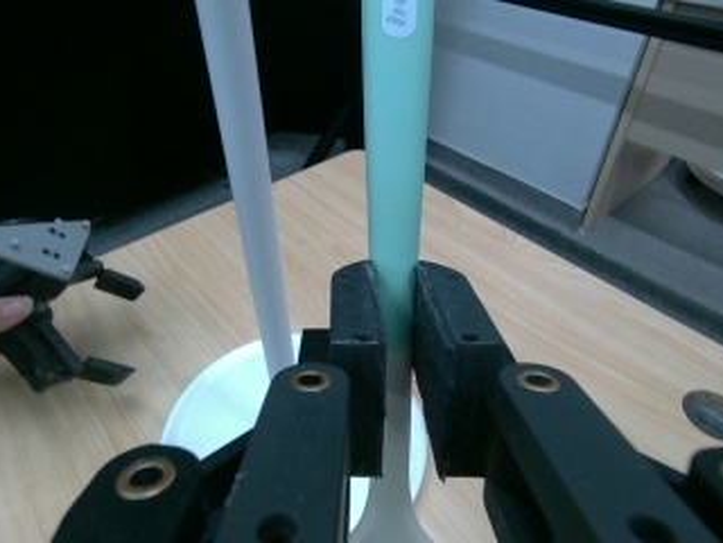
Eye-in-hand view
depth check: the teal handle at 394,136 vs the pole at 247,170, which is farther
Answer:
The pole.
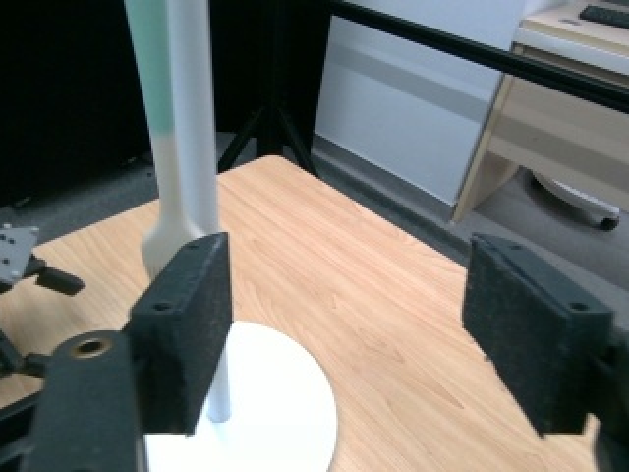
depth check: the point at 439,453 vs the pole at 193,118, which is farther
Answer:
The point at 439,453.
